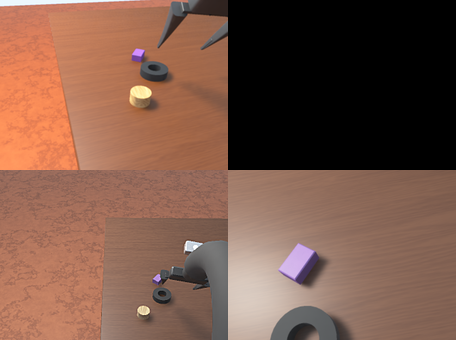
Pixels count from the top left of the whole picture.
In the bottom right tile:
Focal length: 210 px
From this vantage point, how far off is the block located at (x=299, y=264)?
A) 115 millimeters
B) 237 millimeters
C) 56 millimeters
B
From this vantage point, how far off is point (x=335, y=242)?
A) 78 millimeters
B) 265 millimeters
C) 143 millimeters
B
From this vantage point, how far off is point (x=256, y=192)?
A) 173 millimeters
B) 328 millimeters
B
